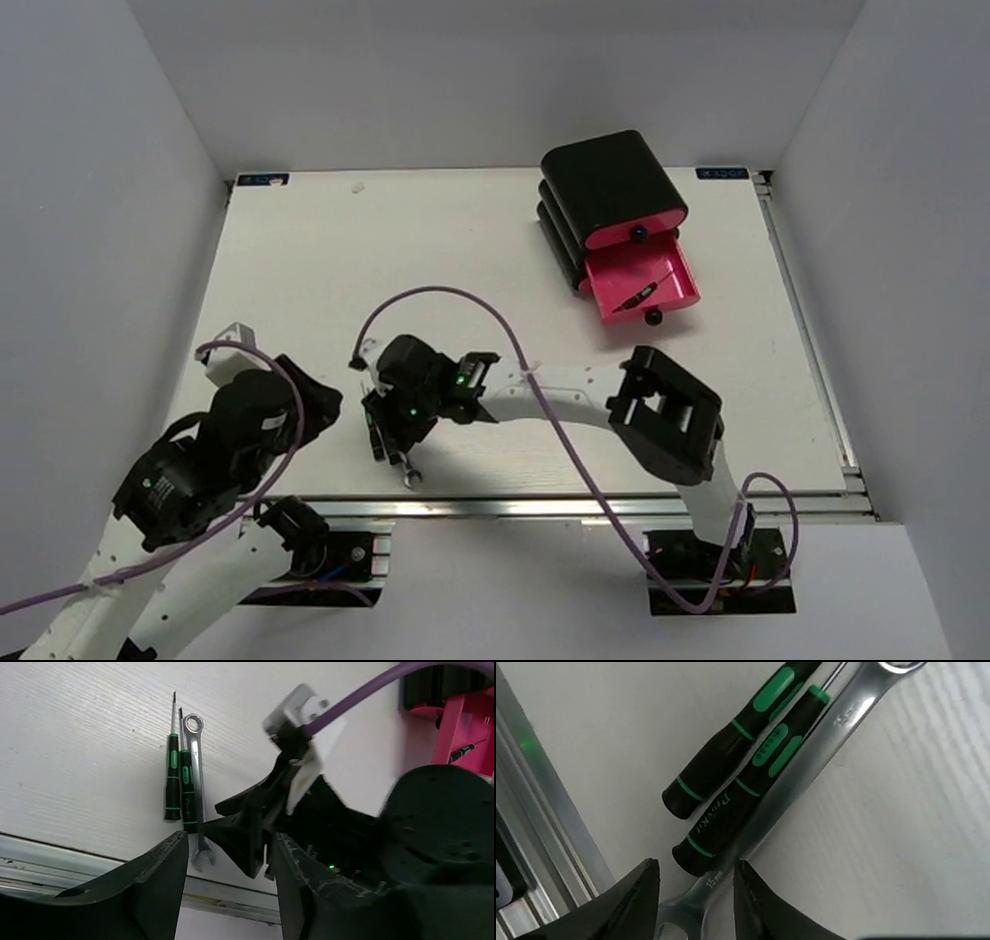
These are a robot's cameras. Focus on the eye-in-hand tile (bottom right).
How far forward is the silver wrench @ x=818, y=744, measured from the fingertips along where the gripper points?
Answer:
50 mm along the approach axis.
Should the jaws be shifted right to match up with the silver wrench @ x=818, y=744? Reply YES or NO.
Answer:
YES
